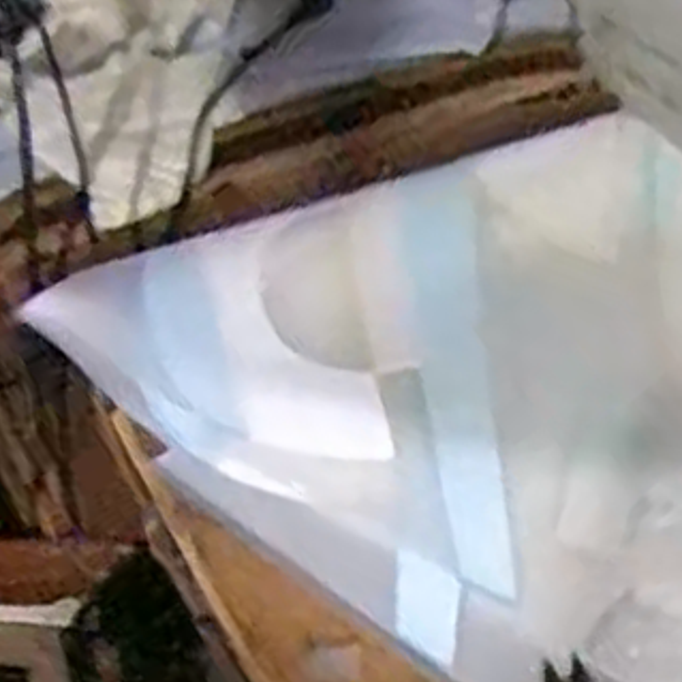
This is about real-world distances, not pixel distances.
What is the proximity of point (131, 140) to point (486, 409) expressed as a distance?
457mm

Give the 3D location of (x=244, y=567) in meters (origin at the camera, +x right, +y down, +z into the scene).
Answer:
(-0.061, 0.144, 0.914)

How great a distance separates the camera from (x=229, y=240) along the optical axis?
3.667ft

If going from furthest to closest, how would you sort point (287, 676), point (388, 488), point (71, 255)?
point (71, 255) → point (388, 488) → point (287, 676)

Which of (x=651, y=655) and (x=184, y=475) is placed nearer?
(x=651, y=655)

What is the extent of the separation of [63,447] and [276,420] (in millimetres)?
443

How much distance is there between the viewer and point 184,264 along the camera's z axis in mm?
1101

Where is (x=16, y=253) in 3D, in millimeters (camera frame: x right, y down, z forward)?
(-287, -77, 1285)

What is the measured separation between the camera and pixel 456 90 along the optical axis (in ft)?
4.547

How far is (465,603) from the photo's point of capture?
89.8 cm

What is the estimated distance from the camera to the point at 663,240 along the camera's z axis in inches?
46.15

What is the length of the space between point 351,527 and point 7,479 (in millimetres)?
584

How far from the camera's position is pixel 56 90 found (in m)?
1.303

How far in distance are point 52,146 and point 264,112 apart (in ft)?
0.666

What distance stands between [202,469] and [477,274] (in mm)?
271

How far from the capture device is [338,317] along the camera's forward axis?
1.071 m

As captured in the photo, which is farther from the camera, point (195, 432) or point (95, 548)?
point (95, 548)

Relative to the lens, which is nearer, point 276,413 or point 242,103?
point 276,413

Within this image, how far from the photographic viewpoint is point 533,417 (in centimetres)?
103.4

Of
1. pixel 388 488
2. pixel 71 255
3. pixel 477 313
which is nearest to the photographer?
pixel 388 488

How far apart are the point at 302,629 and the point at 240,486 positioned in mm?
130

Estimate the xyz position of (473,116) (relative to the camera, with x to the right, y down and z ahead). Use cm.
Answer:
(12.3, -20.8, 138.4)

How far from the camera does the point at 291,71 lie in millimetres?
1378
